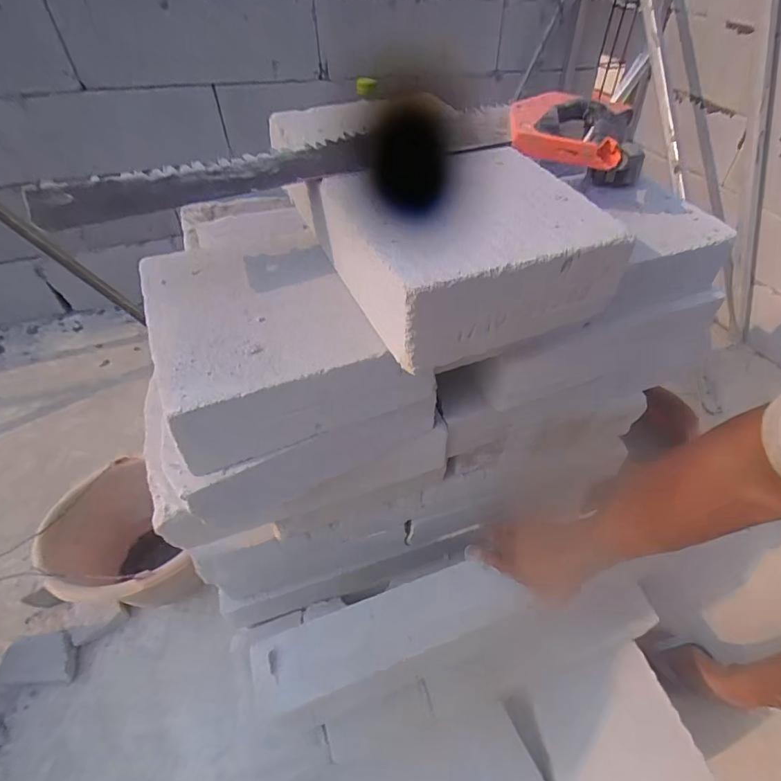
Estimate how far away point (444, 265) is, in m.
0.383
